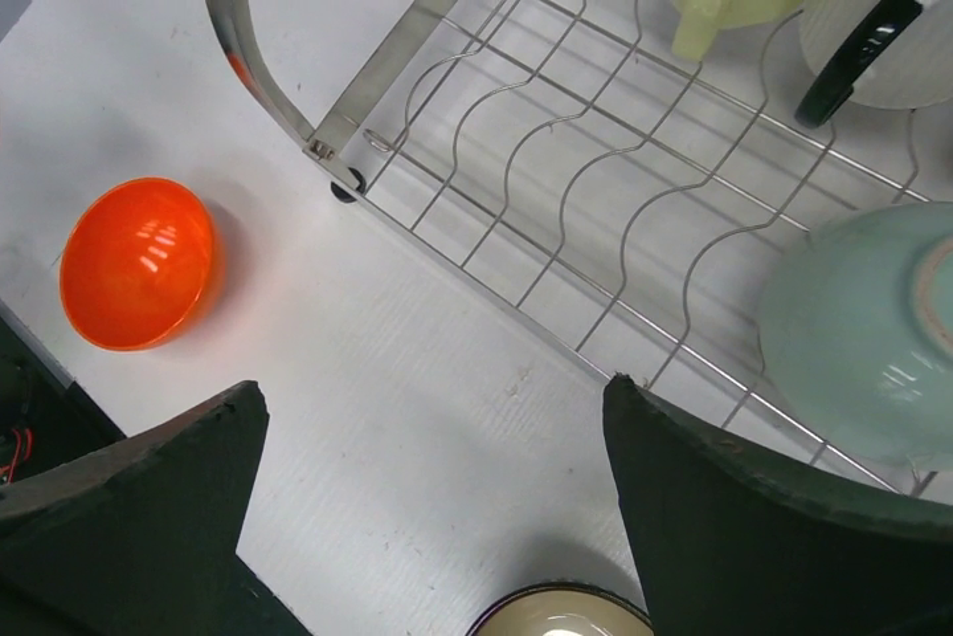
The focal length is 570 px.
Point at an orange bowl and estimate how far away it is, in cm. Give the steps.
Location: (133, 265)
Edge pixels: (67, 320), (209, 214)
Apparent size = sqrt((209 - 67)^2 + (320 - 214)^2) = 177 px
Actual size: about 11.2 cm
Distance from the camera = focal length * actual size / apparent size = 570 * 11.2 / 177 = 36.1 cm
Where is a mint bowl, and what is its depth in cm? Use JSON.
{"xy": [882, 331], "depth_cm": 21.4}
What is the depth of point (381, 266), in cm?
37.6
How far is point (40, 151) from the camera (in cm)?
46.9
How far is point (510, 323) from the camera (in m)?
0.35
